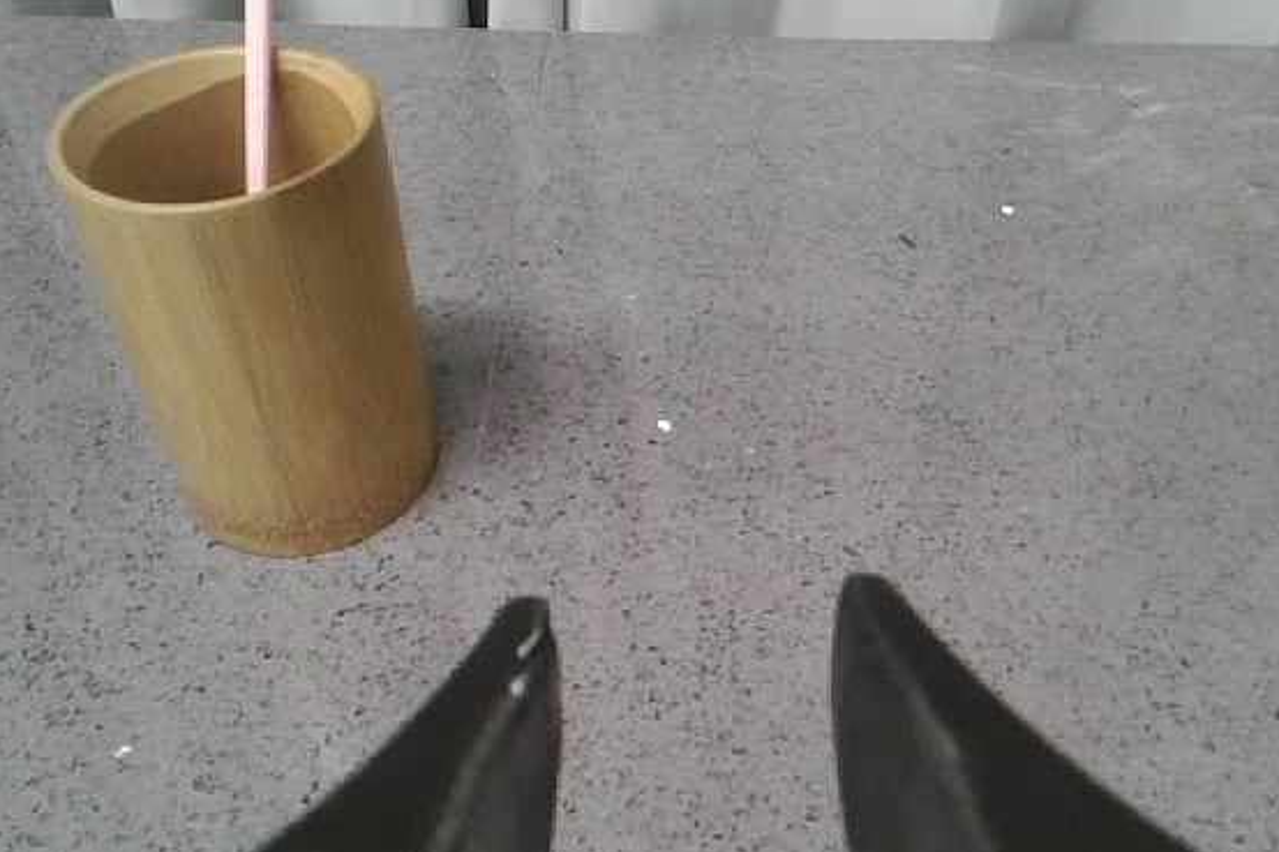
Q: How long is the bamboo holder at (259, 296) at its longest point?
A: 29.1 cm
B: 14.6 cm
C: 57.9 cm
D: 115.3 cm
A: B: 14.6 cm
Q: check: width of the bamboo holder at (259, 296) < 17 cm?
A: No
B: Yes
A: B: Yes
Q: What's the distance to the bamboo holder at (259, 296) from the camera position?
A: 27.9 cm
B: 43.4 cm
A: A: 27.9 cm
